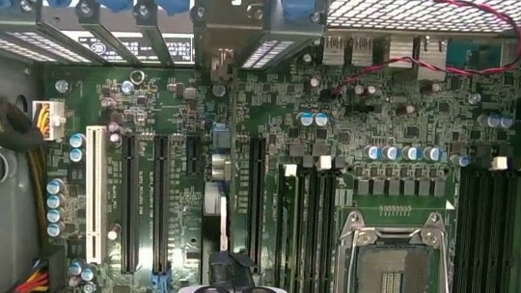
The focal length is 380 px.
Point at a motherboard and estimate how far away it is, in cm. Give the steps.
Pixel: (335, 169)
Endpoints: (49, 170), (469, 198)
Apparent span = √((469 - 49)² + (198 - 170)²) = 421 px
True span ≈ 27.7 cm
Distance = focal length · true span / apparent span = 380 · 27.7 / 421 = 25.0 cm
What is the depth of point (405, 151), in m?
0.25
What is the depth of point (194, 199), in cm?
24.9
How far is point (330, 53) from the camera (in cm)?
23.0
